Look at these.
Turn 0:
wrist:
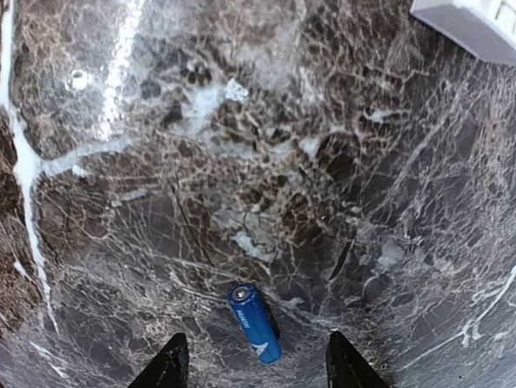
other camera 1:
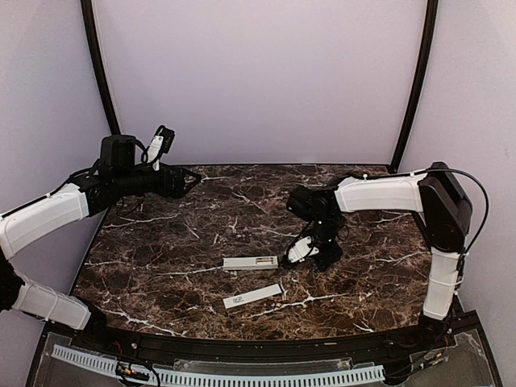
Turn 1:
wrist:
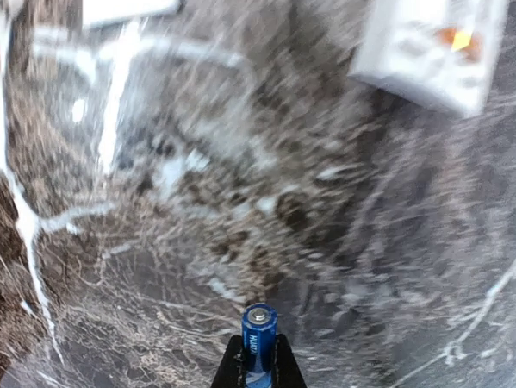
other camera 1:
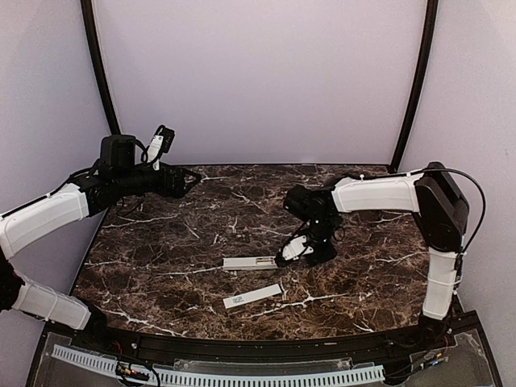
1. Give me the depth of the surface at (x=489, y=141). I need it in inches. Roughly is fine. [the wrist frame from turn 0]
It's about 3 inches away.
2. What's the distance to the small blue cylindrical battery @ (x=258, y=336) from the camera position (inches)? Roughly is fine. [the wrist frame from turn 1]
3 inches, roughly.
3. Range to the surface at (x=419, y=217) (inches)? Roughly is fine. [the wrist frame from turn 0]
The camera is 4 inches from the surface at (x=419, y=217).
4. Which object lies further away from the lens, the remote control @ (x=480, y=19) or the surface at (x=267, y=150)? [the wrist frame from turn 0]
The surface at (x=267, y=150) sits farther back.
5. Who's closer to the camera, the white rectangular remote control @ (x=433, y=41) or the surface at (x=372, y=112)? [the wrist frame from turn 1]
Should be the white rectangular remote control @ (x=433, y=41).
